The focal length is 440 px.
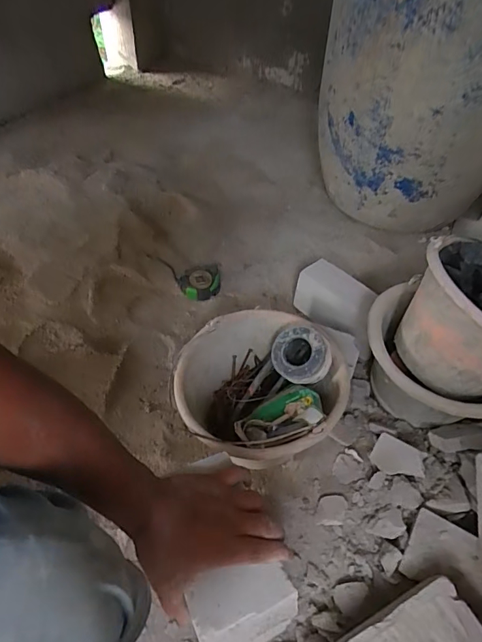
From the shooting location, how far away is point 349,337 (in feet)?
2.49

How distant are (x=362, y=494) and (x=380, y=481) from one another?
0.113 feet

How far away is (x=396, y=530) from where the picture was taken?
0.62m

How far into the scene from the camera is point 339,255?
1091mm

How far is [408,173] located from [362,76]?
0.22m

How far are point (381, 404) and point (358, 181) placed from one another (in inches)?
21.31

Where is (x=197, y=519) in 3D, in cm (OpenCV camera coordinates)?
(-4.3, 19.6, 43.3)

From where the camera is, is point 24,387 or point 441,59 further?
point 441,59

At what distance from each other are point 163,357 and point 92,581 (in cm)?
58.7

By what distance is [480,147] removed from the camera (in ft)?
2.96

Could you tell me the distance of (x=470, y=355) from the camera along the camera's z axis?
58.0cm

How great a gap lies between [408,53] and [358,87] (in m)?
0.11

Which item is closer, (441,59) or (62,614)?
(62,614)

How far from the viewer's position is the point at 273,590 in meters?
0.42

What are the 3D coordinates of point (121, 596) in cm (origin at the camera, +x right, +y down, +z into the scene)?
(-7.7, 17.8, 28.3)

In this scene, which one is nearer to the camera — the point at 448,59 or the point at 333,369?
the point at 333,369

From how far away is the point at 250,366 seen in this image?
77.7 centimetres

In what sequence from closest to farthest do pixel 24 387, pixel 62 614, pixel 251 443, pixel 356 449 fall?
1. pixel 62 614
2. pixel 24 387
3. pixel 251 443
4. pixel 356 449

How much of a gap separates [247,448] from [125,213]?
2.246 ft

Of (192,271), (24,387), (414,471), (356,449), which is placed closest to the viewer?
(24,387)

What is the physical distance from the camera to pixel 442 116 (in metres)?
0.83

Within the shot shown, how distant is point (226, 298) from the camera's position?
0.95 m

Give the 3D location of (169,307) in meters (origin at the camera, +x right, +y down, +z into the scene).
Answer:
(-0.150, -0.028, 0.922)
